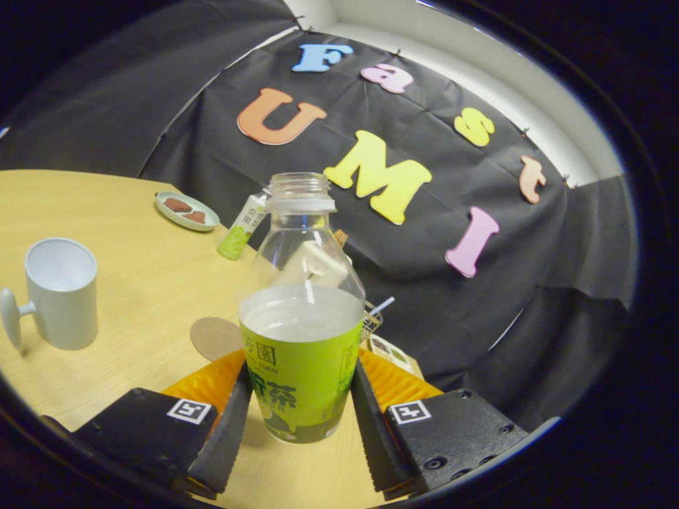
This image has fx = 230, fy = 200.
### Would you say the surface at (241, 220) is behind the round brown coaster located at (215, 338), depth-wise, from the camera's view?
yes

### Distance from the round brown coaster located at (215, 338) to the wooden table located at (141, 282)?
~156 millimeters

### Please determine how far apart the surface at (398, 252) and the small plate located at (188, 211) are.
~689 millimeters

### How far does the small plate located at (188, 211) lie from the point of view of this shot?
~568 millimeters

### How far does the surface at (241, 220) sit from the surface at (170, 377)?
~406 millimeters

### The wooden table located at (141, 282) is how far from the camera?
~247 millimeters

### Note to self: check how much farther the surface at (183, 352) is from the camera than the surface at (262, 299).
~111 millimeters

